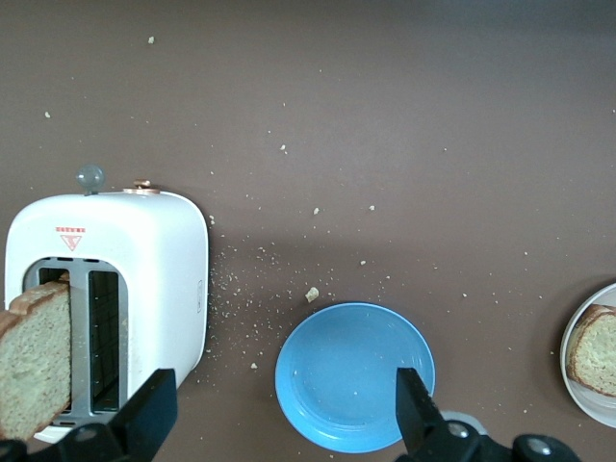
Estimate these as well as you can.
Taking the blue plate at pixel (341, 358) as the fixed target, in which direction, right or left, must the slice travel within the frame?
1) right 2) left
1

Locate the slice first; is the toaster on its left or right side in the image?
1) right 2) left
1

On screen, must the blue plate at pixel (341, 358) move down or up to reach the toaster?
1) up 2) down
1

